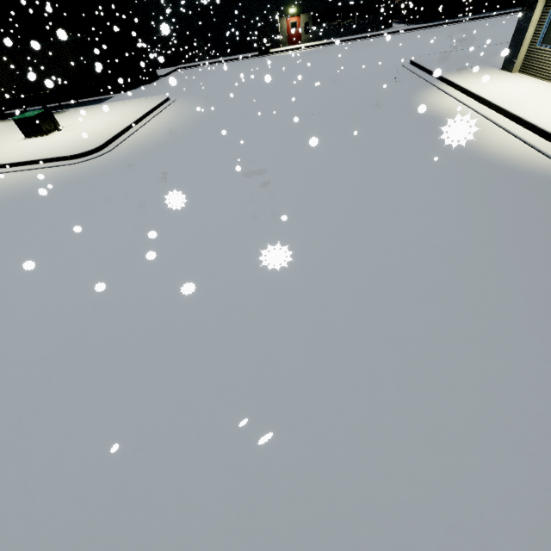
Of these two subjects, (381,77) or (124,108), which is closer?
(381,77)

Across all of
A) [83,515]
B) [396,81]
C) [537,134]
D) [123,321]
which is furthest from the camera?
[396,81]

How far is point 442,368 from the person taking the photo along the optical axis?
3480 millimetres

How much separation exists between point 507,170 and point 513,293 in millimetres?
4251

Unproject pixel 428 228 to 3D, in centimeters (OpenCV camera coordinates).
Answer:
(304, -93, 548)

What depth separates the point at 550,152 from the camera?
6.79 meters

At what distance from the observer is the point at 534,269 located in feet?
14.4

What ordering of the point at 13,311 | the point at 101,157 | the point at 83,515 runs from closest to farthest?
the point at 83,515 → the point at 13,311 → the point at 101,157

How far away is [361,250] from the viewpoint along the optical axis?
5.27 meters

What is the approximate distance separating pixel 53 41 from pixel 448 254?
94.3 ft

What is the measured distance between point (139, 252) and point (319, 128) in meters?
8.27

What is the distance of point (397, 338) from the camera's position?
385 cm

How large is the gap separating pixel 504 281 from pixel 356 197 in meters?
3.48

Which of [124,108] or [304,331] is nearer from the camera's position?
[304,331]

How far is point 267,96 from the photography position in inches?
617

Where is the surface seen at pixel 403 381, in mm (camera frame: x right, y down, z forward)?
(1590, 1322, 3426)

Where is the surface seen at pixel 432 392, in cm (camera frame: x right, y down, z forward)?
(188, 140, 329)

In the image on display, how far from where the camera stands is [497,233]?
16.8 feet

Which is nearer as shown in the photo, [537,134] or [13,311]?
[13,311]

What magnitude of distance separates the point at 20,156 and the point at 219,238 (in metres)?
13.3

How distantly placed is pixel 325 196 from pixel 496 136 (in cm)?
570

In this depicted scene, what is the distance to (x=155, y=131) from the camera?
1367 centimetres

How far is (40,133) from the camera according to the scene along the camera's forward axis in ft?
49.5
